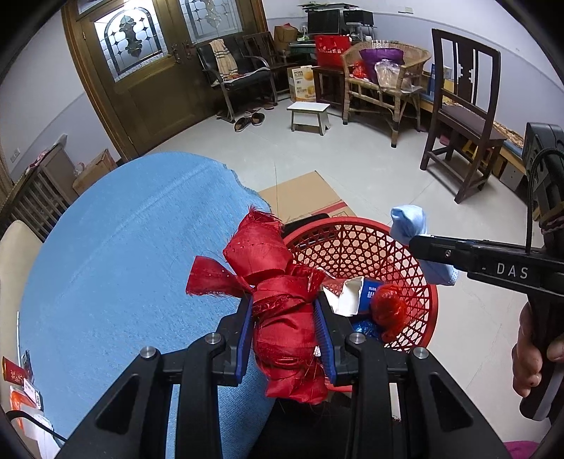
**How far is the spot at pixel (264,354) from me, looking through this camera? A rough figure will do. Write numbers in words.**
Ten centimetres

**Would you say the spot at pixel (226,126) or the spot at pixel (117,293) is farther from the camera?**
The spot at pixel (226,126)

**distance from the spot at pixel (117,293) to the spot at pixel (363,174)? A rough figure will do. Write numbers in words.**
One hundred twenty-eight centimetres

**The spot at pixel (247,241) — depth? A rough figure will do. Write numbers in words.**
Twelve centimetres

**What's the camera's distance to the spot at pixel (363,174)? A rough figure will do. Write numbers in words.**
One hundred eighteen centimetres

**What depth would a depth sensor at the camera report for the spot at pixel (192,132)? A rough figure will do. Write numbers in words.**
Two hundred four centimetres

